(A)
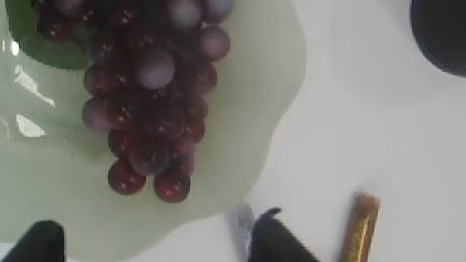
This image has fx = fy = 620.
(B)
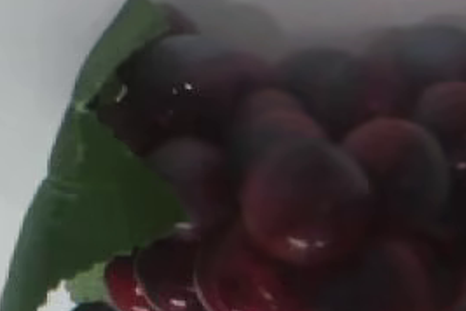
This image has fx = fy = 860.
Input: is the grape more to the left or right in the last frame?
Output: right
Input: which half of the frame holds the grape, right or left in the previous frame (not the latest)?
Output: left
